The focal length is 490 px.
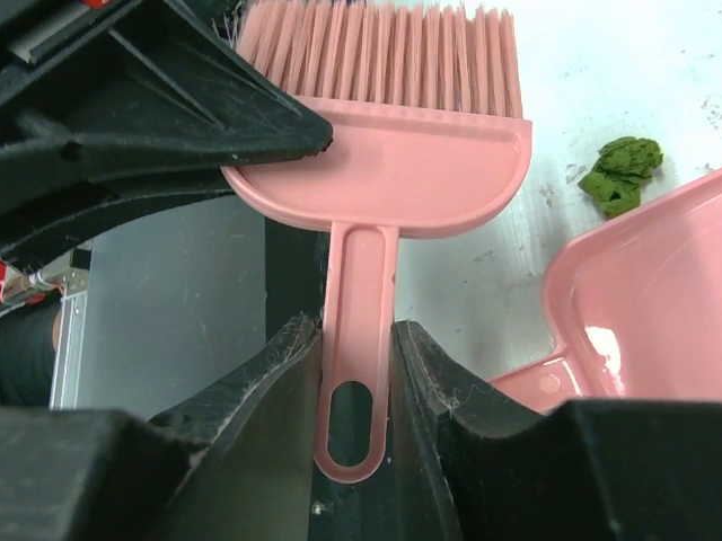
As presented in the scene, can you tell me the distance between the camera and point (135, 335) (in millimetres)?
595

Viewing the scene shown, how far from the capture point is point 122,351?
607 millimetres

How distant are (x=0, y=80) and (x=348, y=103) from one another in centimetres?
10.6

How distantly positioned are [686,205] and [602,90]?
0.313ft

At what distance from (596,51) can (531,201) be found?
107mm

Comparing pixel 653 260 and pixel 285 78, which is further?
pixel 653 260

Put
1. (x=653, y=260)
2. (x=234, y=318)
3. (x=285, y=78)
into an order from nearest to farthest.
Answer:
(x=285, y=78)
(x=653, y=260)
(x=234, y=318)

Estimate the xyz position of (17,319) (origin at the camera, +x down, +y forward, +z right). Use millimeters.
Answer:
(88, 868, -612)

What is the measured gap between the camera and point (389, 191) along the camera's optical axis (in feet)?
0.518

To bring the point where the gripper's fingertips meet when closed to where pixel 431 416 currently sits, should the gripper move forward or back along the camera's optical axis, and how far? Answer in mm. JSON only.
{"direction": "back", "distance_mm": 74}

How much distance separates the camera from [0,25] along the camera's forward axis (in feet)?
0.473

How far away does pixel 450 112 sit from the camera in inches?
6.45

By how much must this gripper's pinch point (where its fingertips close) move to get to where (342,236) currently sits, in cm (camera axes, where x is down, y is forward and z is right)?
(-2.9, 0.4, -0.4)

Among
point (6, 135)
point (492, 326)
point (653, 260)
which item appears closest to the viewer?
point (6, 135)

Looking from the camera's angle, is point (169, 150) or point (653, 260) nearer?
point (169, 150)

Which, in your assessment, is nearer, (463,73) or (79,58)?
(79,58)

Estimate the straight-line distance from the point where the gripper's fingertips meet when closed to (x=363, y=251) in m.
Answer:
0.024

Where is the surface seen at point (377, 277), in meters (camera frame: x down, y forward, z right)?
(0.002, 0.153, 0.005)

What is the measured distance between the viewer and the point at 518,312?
0.316 metres

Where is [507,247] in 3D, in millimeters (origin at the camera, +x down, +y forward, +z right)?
(-16, 330, 99)

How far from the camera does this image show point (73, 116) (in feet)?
0.508

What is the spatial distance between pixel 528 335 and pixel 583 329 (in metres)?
0.033

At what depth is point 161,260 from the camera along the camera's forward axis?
1.950 feet

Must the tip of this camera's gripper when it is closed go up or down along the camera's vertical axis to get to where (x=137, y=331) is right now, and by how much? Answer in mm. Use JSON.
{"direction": "down", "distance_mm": 57}

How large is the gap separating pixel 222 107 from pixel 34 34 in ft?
0.201

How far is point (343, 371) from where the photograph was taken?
14.9cm

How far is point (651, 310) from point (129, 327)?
0.566 m
